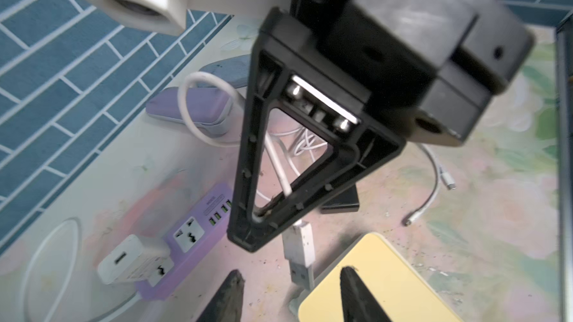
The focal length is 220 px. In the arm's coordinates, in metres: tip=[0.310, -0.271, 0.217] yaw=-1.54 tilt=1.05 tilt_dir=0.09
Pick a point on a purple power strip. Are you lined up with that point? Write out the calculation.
Purple power strip: pixel (202, 211)
Going straight down, the gripper lands at: (293, 272)
Offset right in the image ≈ -0.141 m
Offset up in the image ≈ 0.085 m
Image right, in the arm's axes = (cos(yaw), sin(yaw)) = (cos(-1.54), sin(-1.54)) = (0.031, -1.000)
Image up, in the arm's axes = (-sin(yaw), cos(yaw)) = (1.000, 0.031)
Move = offset right · image right + offset up · image up = -0.141 · (0.031, -1.000) + 0.085 · (1.000, 0.031) = (0.081, 0.144) m
New position = tip + move = (0.310, -0.271) + (0.081, 0.144) = (0.391, -0.127) m
Length of the move = √(0.081² + 0.144²) = 0.165 m
Lined up (within 0.02 m)? 0.165 ≥ 0.02, so no
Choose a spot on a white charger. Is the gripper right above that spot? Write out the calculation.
White charger: pixel (132, 262)
Going straight down, the gripper lands at: (293, 272)
Offset right in the image ≈ -0.182 m
Offset up in the image ≈ 0.021 m
Image right, in the arm's axes = (cos(yaw), sin(yaw)) = (cos(-1.54), sin(-1.54)) = (0.031, -1.000)
Image up, in the arm's axes = (-sin(yaw), cos(yaw)) = (1.000, 0.031)
Move = offset right · image right + offset up · image up = -0.182 · (0.031, -1.000) + 0.021 · (1.000, 0.031) = (0.015, 0.183) m
New position = tip + move = (0.310, -0.271) + (0.015, 0.183) = (0.325, -0.088) m
Length of the move = √(0.015² + 0.183²) = 0.184 m
Lined up (within 0.02 m)? 0.184 ≥ 0.02, so no
